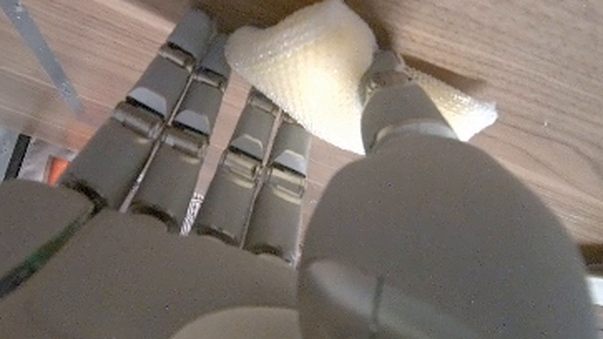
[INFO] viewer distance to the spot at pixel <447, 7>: 12.4 cm.
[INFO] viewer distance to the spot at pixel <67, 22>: 18.4 cm.
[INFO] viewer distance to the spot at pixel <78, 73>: 25.0 cm.
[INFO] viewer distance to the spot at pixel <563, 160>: 20.6 cm.
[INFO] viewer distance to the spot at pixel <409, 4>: 12.5 cm.
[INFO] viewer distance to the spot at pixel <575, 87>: 14.9 cm.
